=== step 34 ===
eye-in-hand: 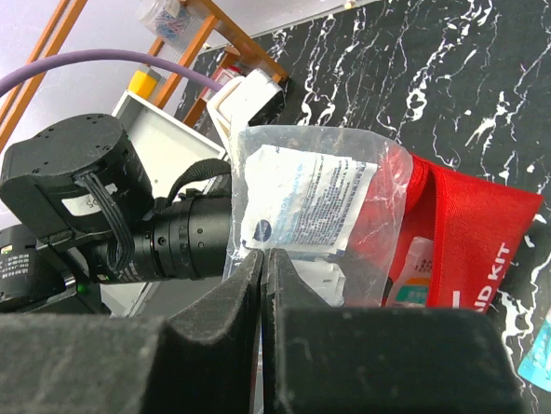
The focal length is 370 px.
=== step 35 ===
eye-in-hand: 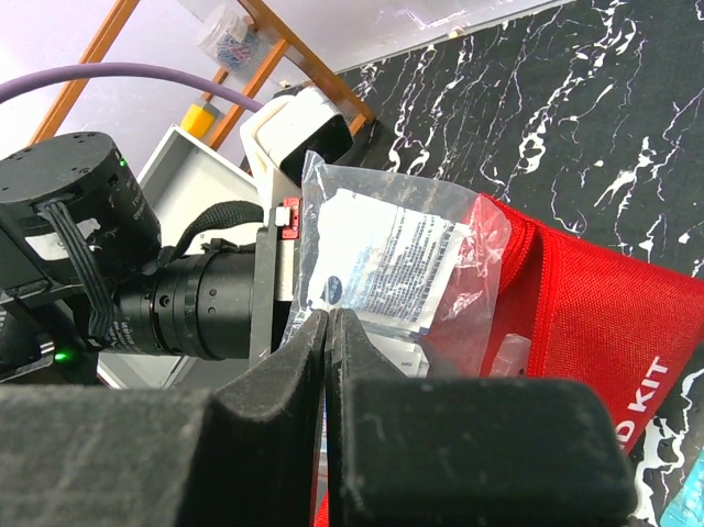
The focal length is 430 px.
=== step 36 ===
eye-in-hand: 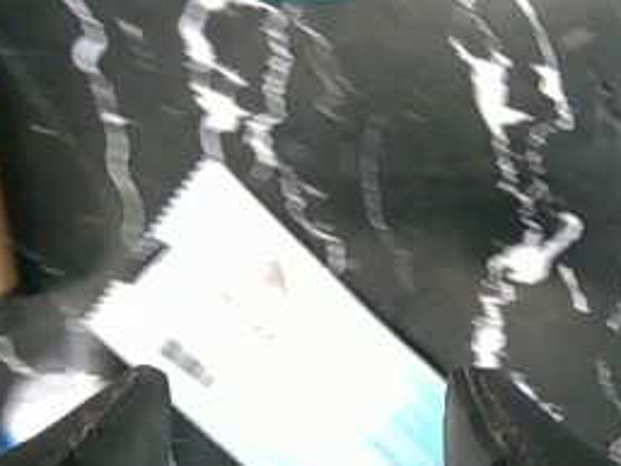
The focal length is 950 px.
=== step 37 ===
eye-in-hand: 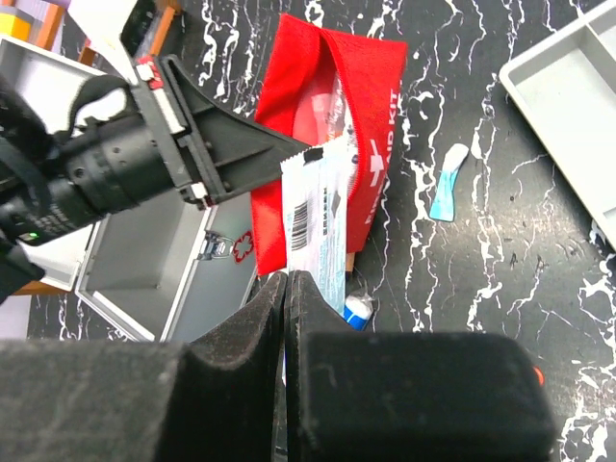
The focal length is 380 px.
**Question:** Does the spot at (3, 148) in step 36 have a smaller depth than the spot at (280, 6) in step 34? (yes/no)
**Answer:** yes

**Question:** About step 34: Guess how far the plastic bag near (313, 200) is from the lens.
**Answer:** 148 mm

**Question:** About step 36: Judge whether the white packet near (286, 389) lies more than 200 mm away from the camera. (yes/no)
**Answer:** yes

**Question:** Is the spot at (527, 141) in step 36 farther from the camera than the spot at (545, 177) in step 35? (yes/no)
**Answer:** no

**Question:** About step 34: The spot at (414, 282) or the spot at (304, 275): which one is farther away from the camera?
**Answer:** the spot at (414, 282)

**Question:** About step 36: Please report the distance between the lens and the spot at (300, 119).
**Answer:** 225 mm

